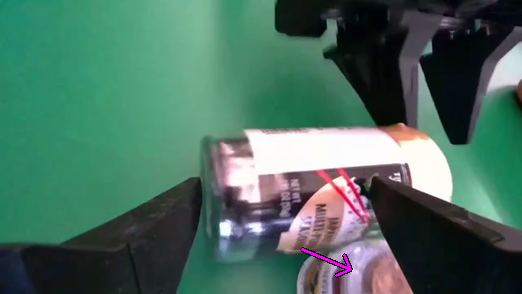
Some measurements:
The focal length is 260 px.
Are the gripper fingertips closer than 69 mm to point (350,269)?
yes
